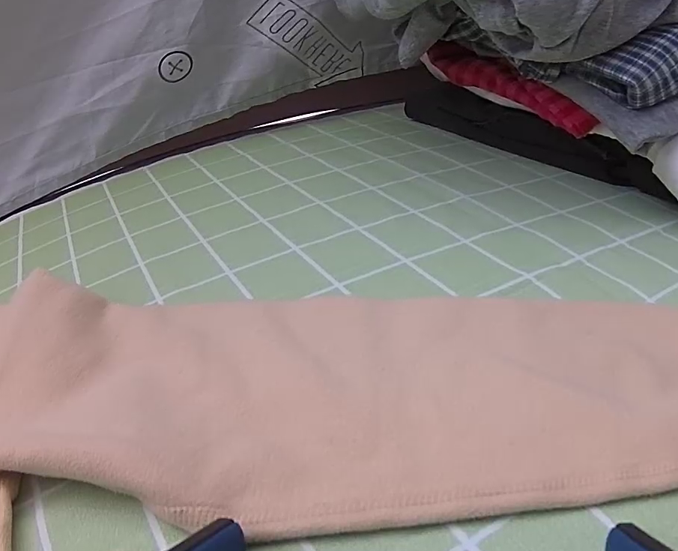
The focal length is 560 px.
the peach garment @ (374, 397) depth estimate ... 19 cm.
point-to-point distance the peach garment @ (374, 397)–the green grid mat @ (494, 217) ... 17 cm.
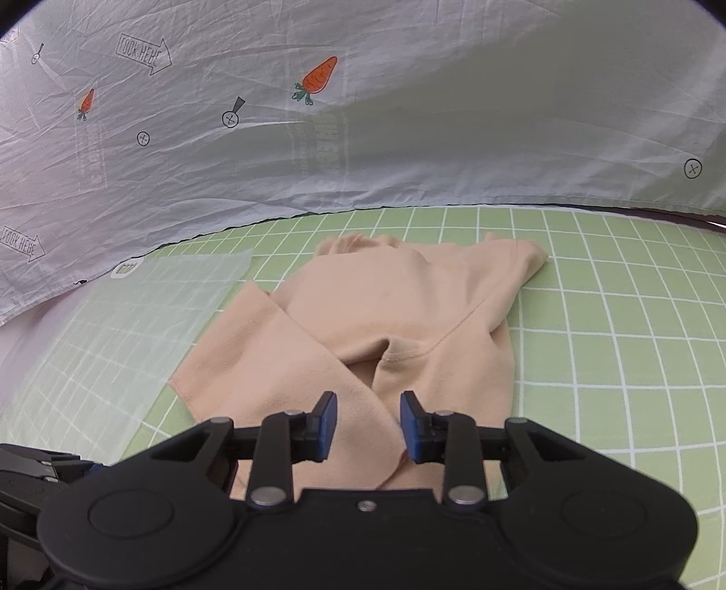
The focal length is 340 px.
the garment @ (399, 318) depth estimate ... 22 cm.
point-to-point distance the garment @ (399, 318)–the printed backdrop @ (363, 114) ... 26 cm.
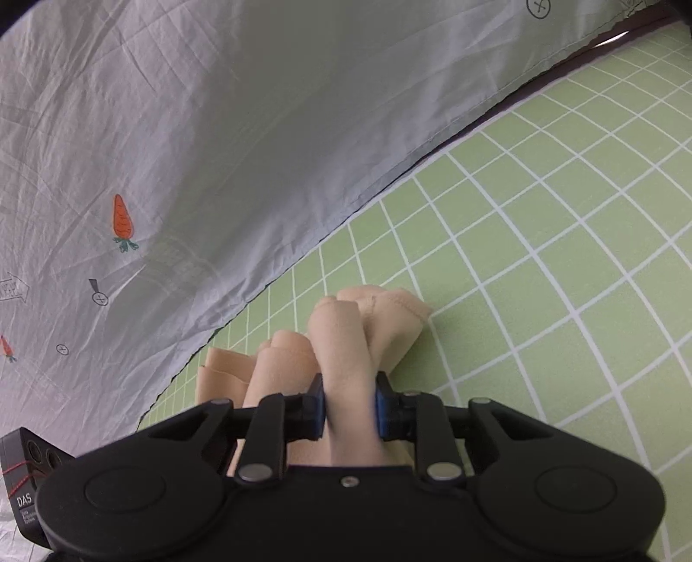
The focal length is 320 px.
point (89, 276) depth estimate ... 31 cm.
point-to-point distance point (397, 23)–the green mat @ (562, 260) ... 21 cm.
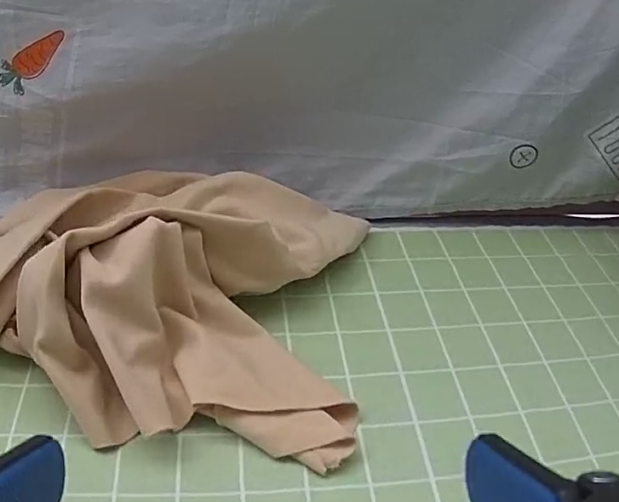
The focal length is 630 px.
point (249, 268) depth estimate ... 46 cm.
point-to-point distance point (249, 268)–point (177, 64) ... 18 cm.
